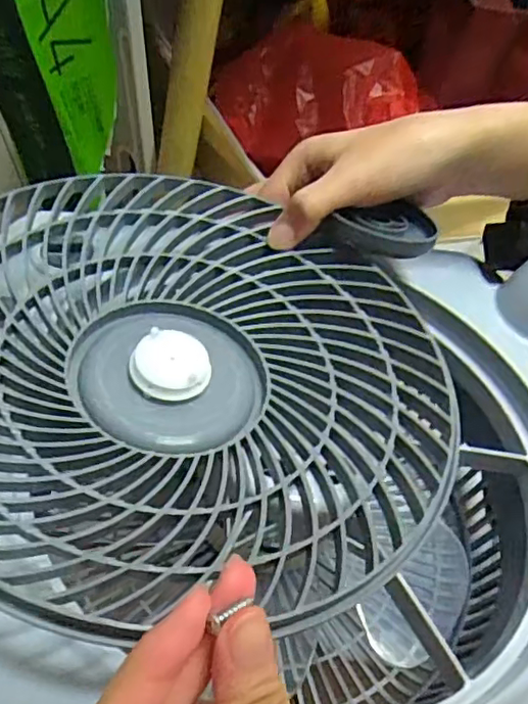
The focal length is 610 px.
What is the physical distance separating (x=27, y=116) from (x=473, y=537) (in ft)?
1.40

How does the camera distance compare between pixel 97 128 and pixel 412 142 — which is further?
pixel 97 128

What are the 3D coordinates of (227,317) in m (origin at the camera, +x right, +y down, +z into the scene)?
(-0.021, -0.017, 0.326)

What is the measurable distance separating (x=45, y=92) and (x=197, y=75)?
1.072ft

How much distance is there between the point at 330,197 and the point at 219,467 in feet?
0.54

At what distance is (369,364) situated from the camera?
0.31 metres

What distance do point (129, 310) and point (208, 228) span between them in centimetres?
7.2

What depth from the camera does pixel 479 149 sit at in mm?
363

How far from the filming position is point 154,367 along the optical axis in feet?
0.92

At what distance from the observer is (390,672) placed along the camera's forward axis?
33.0cm

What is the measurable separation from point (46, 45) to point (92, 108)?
0.06 meters

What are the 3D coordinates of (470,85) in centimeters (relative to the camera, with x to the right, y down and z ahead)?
(20.0, -26.0, 65.0)

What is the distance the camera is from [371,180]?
0.34 meters

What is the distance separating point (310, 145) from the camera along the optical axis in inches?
14.37

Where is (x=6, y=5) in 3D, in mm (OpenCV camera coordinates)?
(-161, -213, 384)

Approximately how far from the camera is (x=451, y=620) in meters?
0.35

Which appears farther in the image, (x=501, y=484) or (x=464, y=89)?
(x=464, y=89)

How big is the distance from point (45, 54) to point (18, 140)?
0.08 meters

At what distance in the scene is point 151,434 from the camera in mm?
269

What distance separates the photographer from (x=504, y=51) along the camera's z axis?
2.072 feet

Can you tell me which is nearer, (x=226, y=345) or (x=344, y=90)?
(x=226, y=345)

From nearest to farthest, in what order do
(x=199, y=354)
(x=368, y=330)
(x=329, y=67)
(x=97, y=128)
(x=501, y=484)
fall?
1. (x=199, y=354)
2. (x=368, y=330)
3. (x=501, y=484)
4. (x=97, y=128)
5. (x=329, y=67)

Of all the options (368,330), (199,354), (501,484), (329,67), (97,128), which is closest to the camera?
(199,354)
